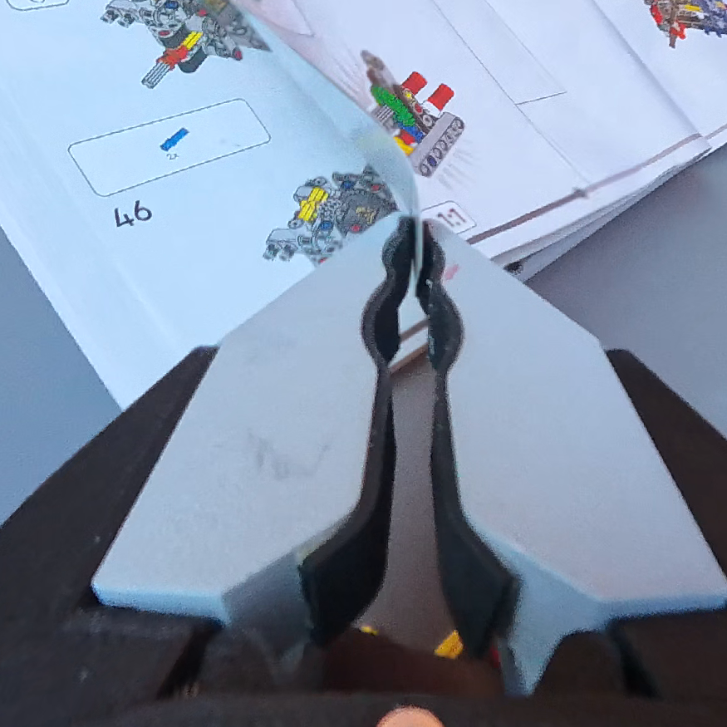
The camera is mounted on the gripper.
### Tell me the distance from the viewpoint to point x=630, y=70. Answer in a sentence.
In this image, the depth of point x=630, y=70 is roughly 0.285 metres.

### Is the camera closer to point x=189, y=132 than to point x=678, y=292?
Yes.

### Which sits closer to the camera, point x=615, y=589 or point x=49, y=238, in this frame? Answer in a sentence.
Looking at point x=615, y=589 and point x=49, y=238, the camera sits closer to point x=615, y=589.

